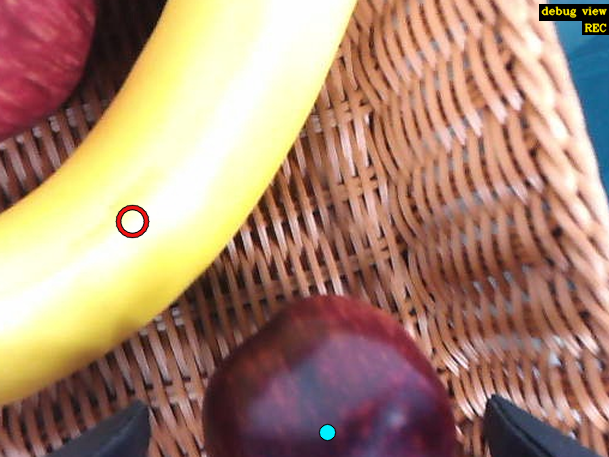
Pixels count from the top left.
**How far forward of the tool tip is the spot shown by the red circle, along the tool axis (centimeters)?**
1.7cm

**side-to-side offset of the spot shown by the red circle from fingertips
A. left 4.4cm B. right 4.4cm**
A.

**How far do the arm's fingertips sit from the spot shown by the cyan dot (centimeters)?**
1.3cm

